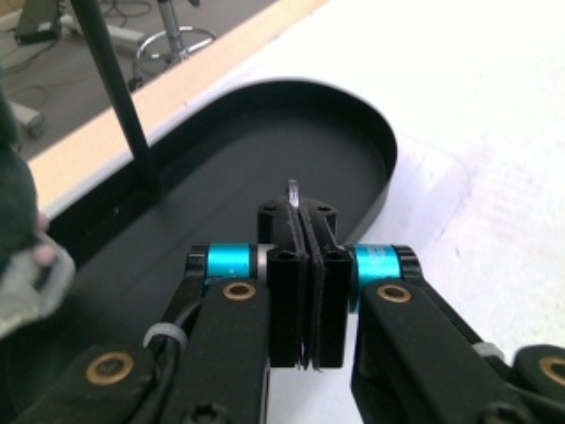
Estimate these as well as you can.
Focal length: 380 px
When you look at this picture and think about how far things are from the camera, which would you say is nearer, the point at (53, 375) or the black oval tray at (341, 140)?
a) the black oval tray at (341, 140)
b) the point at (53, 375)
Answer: b
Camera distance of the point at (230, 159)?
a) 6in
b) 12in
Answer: b
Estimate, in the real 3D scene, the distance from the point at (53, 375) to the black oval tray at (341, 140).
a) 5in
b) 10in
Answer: b
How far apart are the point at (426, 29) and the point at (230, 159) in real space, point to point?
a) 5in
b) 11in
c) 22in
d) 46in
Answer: b
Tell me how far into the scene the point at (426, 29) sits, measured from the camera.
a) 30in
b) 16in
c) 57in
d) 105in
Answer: b
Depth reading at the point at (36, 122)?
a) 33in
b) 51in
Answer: b
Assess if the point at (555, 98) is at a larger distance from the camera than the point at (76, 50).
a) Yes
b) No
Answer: b
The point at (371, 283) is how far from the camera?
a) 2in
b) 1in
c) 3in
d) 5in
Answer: c
